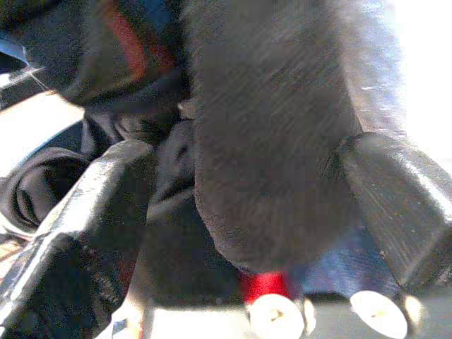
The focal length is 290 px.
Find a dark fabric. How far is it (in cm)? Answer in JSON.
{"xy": [275, 201], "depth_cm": 10.6}
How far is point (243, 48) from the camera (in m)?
0.086
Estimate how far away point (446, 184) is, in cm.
6.1
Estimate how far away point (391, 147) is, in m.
0.076
